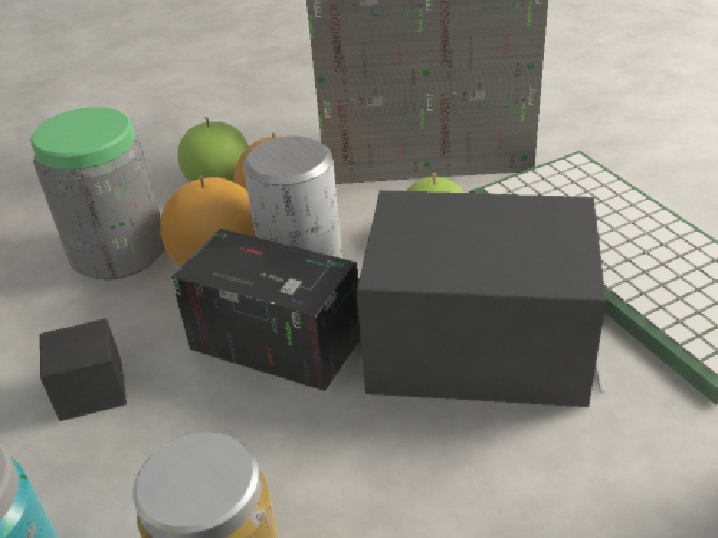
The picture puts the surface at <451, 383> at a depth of 57.6 cm.
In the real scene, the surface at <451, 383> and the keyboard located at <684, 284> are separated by 21.1 cm, point to point.
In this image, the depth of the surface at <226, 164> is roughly 78.2 cm.
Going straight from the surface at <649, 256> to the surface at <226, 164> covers 38.3 cm.
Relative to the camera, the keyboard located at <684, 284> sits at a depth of 64.2 cm.
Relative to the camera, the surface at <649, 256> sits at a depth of 67.1 cm.
